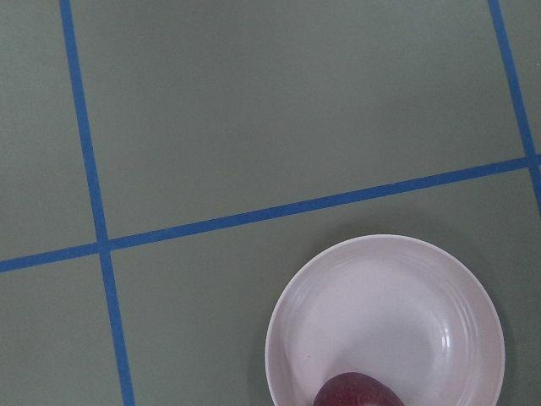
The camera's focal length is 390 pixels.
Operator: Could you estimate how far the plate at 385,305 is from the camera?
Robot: From the lens, the plate at 385,305 is about 13.8 inches away.
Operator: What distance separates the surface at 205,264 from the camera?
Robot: The surface at 205,264 lies at roughly 14.1 inches from the camera.
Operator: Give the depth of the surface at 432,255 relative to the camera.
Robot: From the viewpoint of this photo, the surface at 432,255 is 13.2 inches away.
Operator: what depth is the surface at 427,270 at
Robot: The surface at 427,270 sits 13.6 inches from the camera.
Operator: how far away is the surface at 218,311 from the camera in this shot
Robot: The camera sees the surface at 218,311 at a depth of 14.0 inches.
